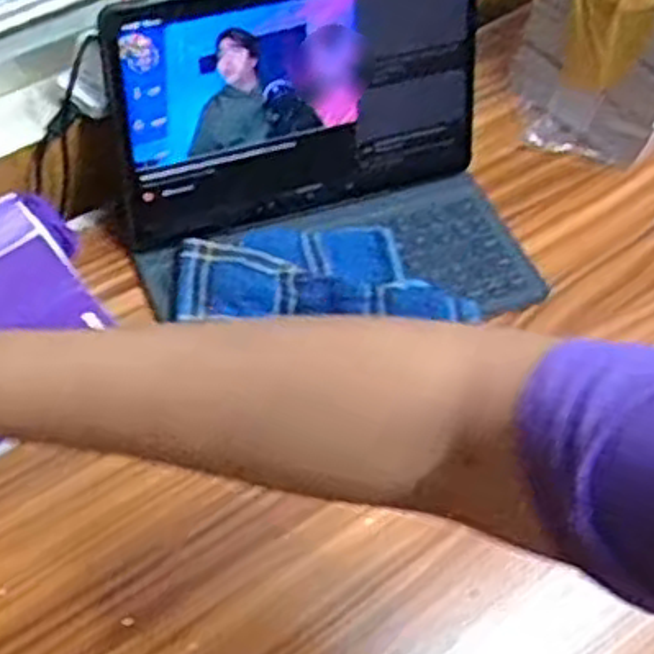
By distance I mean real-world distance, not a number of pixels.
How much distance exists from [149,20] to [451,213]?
0.273m

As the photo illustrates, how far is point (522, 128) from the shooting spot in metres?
0.818

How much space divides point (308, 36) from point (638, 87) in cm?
26.7

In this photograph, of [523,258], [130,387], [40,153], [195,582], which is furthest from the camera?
[523,258]

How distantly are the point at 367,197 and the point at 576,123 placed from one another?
19.6 cm

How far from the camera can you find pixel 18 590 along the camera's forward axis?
539 mm

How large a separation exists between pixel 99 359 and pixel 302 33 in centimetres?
35.0

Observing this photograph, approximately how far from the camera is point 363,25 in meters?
0.672

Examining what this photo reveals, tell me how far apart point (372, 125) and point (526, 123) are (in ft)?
0.544

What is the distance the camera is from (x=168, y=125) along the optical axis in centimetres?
63.8

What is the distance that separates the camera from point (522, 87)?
83.6 cm

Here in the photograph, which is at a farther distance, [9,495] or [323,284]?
[323,284]

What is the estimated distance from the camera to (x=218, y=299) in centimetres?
65.4

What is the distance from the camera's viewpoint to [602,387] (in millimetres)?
337

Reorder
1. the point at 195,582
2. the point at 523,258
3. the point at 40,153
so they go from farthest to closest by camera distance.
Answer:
1. the point at 523,258
2. the point at 40,153
3. the point at 195,582

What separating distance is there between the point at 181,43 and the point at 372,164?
0.591ft

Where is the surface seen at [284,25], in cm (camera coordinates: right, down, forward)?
(-2.9, -19.8, 64.4)

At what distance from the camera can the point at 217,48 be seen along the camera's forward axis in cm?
63.1

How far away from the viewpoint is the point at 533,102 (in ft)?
2.739

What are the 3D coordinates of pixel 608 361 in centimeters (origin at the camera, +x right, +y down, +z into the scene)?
(9.1, 1.1, 34.9)

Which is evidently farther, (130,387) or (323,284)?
(323,284)

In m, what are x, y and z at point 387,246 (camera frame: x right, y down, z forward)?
(0.040, -0.057, 0.713)

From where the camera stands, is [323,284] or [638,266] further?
[638,266]
